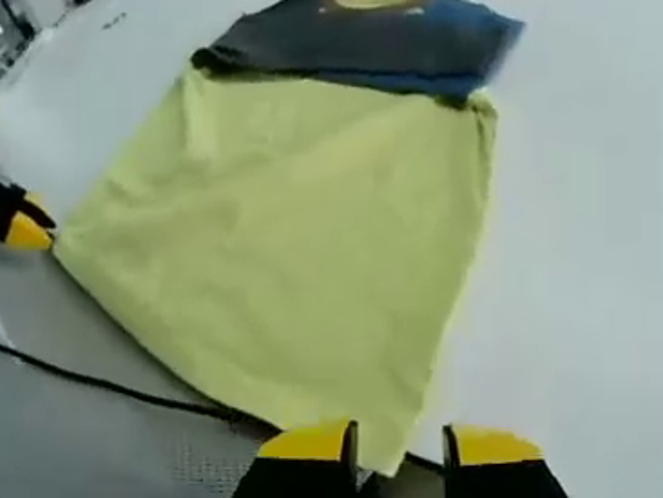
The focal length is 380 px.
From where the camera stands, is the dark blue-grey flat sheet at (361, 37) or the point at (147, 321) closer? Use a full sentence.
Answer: Checking the dark blue-grey flat sheet at (361, 37) against the point at (147, 321), the one with less depth is the point at (147, 321).
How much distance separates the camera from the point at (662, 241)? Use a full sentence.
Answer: The scene depth at the point at (662, 241) is 164 mm.
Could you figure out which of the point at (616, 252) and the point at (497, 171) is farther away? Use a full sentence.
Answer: In this photo, of the point at (616, 252) and the point at (497, 171), the more distant one is the point at (497, 171).
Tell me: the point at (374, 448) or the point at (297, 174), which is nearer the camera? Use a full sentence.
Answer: In this photo, of the point at (374, 448) and the point at (297, 174), the one closer to the camera is the point at (374, 448).
